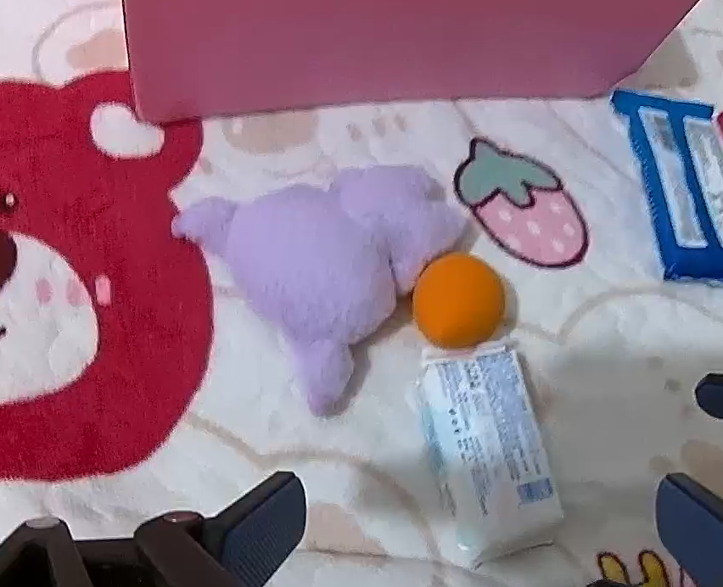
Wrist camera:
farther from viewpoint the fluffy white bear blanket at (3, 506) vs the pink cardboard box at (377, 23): pink cardboard box
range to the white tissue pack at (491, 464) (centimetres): 24.3
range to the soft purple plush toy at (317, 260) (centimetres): 25.4
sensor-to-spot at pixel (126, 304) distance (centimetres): 26.6
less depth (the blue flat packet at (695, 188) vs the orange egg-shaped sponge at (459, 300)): orange egg-shaped sponge
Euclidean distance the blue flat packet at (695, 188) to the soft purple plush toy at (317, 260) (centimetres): 23.3
